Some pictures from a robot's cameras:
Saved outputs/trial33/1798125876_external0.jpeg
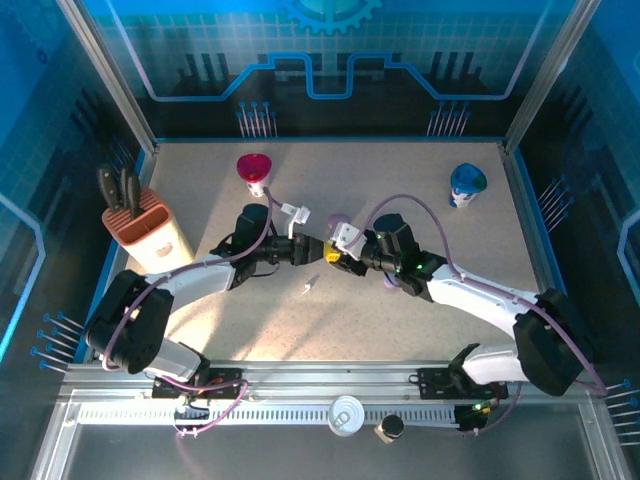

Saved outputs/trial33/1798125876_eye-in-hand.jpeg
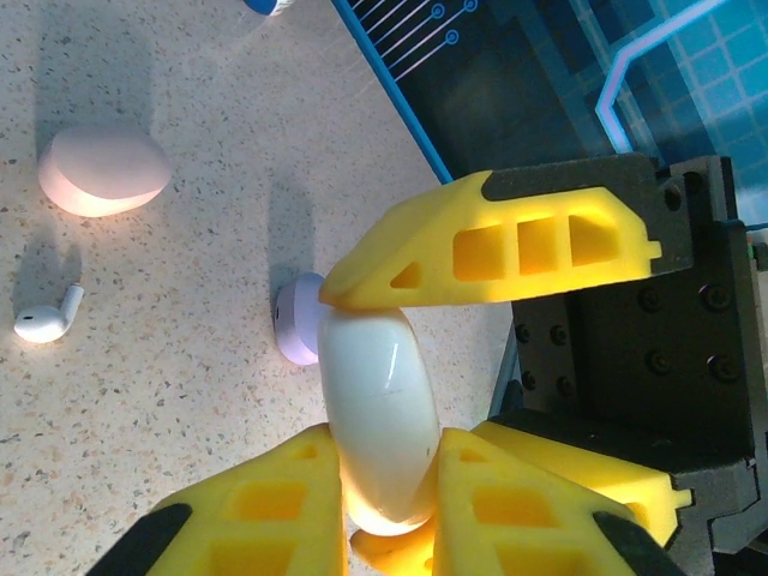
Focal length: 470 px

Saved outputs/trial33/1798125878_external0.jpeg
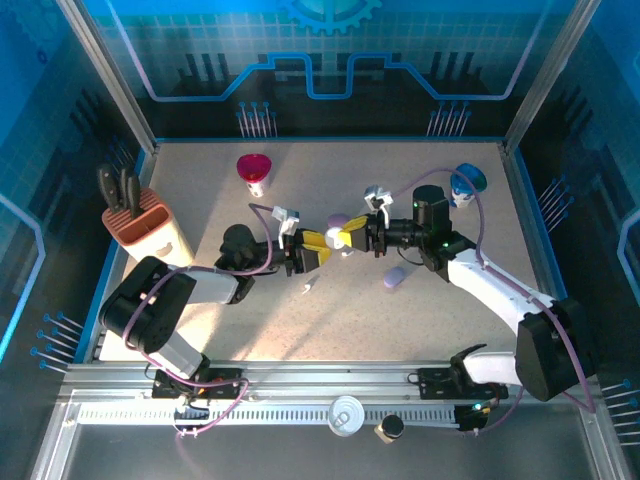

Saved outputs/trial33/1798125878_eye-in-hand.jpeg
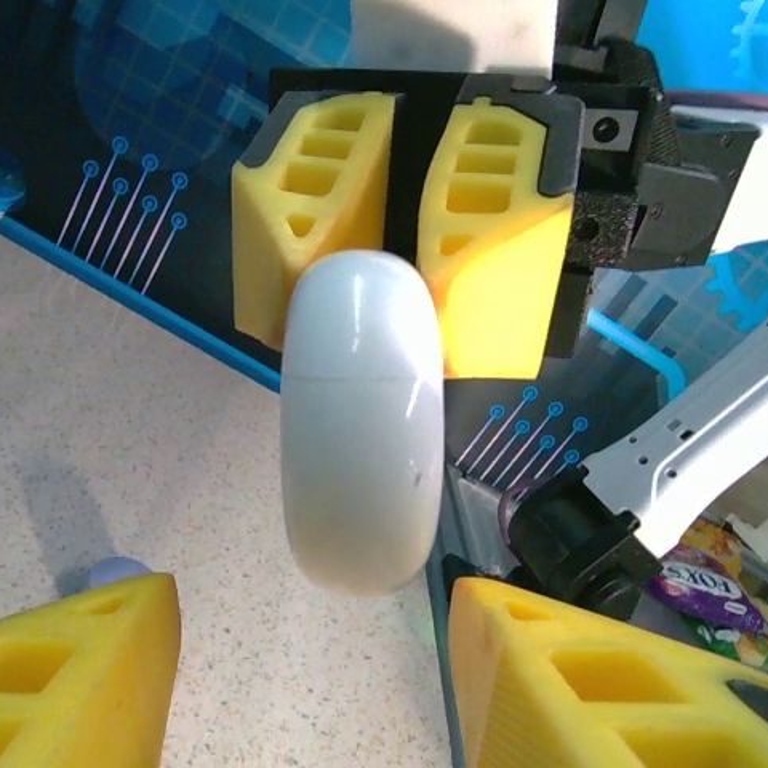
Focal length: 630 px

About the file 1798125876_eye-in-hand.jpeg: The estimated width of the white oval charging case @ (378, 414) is 0.02m.
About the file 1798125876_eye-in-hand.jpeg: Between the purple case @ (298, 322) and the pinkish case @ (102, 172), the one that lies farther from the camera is the purple case.
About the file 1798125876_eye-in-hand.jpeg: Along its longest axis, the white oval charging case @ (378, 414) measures 0.04m.
